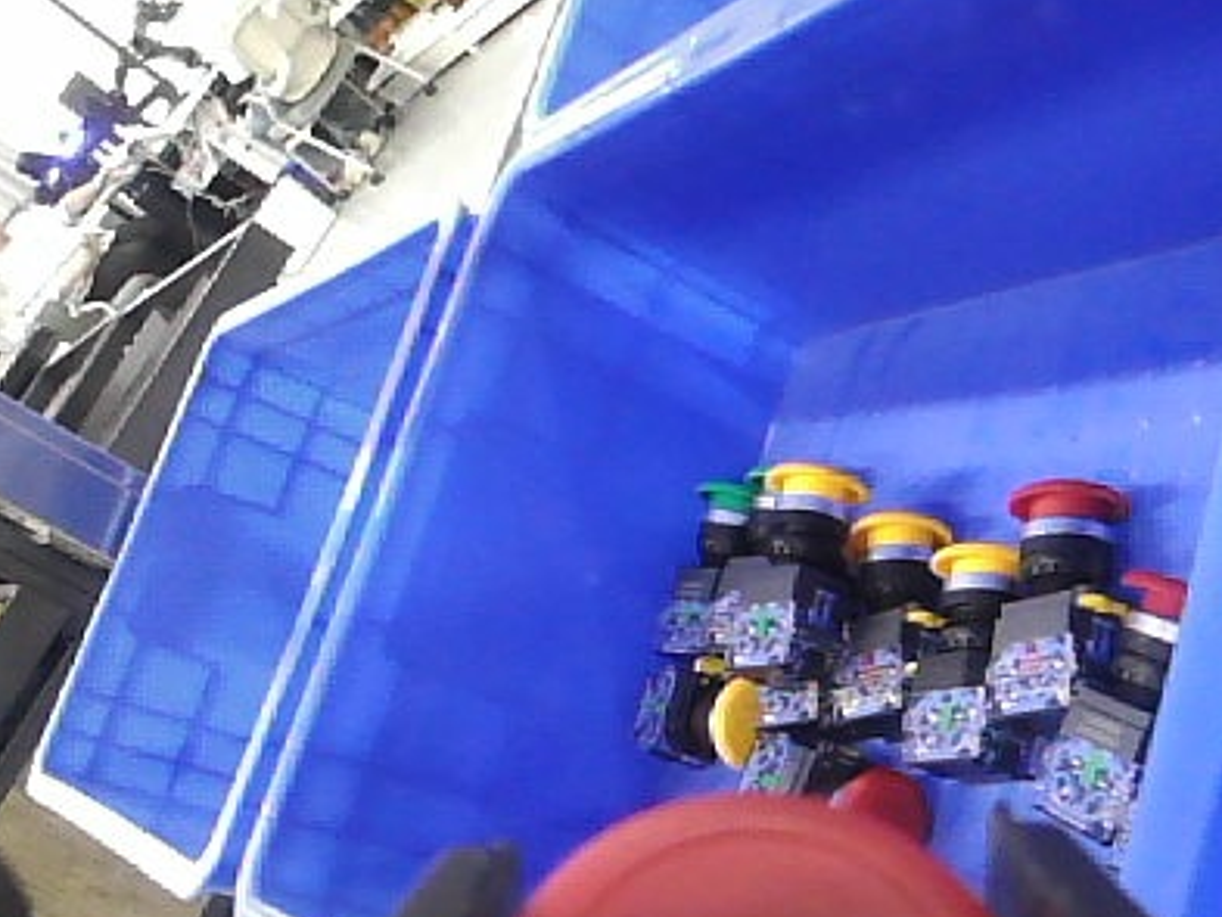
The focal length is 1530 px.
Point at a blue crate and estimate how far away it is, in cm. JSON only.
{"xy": [150, 744], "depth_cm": 96.4}
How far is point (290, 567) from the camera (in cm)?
101.6
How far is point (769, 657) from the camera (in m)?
0.537
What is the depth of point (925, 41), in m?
0.447
